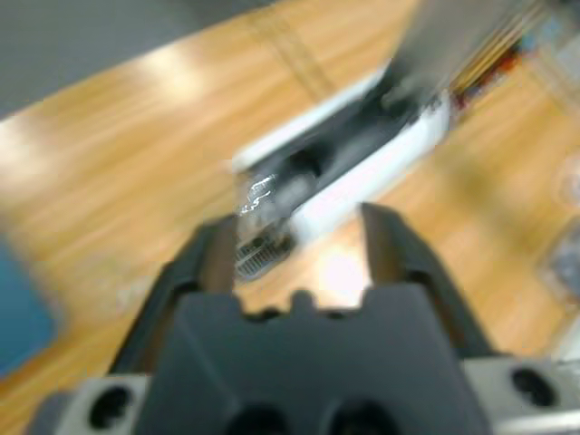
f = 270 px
Could you estimate how much farther the grate at pixel 258,249 is from the camera than the coffee machine at pixel 362,159 in cm? Return JSON.
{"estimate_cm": 14.9}

Could you estimate how much farther the spot at 497,331 is from the camera than the spot at 281,153 in cm? Return JSON.
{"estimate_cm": 21.9}

Could you estimate how much farther the spot at 517,69 is from the camera than the spot at 277,155 in cm? Return JSON.
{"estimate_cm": 39.4}

Could you estimate how much farther the spot at 276,79 is from the camera than the spot at 221,213 in cm? Return JSON.
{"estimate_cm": 7.3}

Is the spot at 497,288 less than 70 cm away from where the picture was taken? Return JSON.
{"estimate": true}

